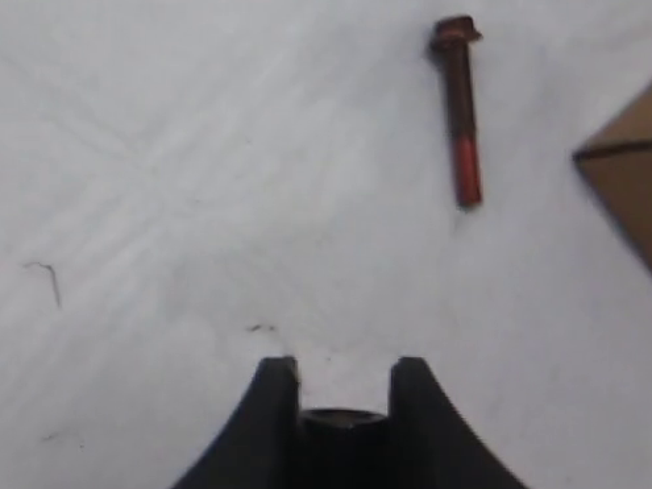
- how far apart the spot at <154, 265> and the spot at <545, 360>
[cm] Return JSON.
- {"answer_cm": 16.1}
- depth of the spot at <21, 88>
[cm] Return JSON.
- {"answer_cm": 19.9}
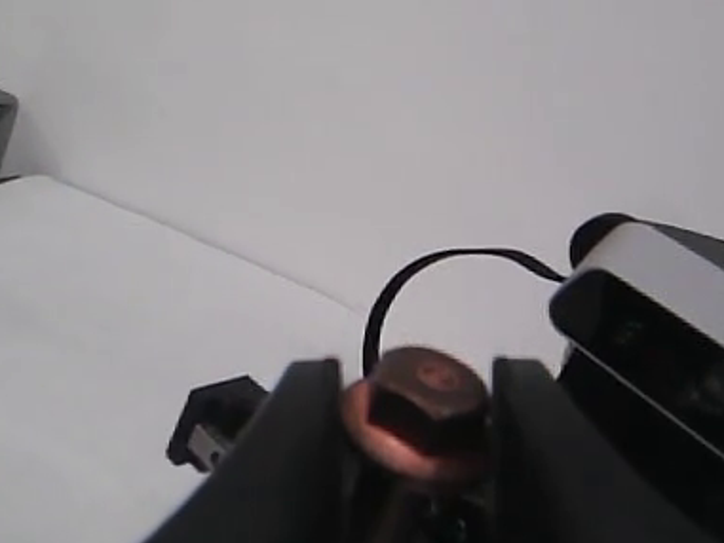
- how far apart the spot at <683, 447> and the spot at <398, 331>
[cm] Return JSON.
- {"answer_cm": 59.8}
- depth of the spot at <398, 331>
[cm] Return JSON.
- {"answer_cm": 81.0}
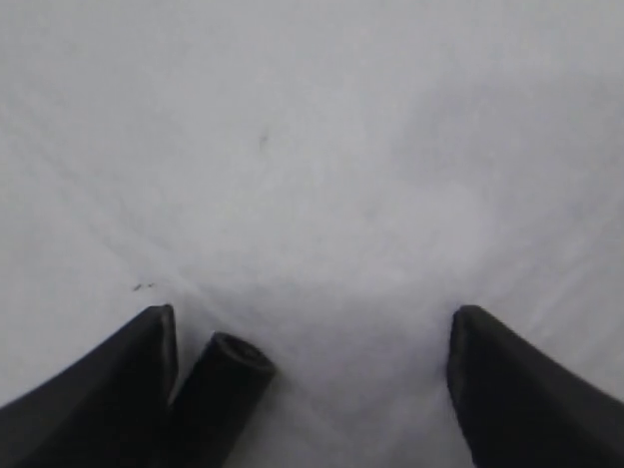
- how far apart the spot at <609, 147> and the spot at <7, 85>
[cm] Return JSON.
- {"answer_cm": 16.2}
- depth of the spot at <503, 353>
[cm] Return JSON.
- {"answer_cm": 9.5}
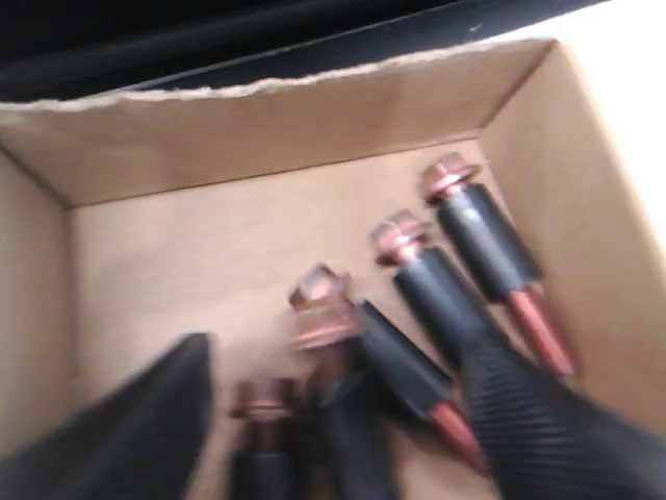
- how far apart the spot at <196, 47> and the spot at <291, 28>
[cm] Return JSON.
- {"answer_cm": 3.6}
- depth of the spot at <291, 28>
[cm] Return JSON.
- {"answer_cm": 19.3}
